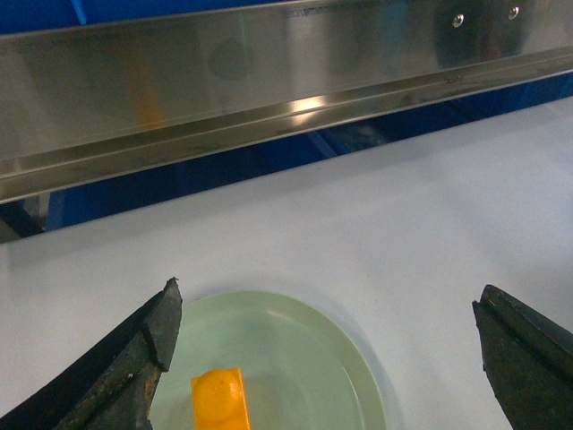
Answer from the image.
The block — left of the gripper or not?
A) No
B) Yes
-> B
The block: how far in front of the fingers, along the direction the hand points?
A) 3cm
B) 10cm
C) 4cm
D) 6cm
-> C
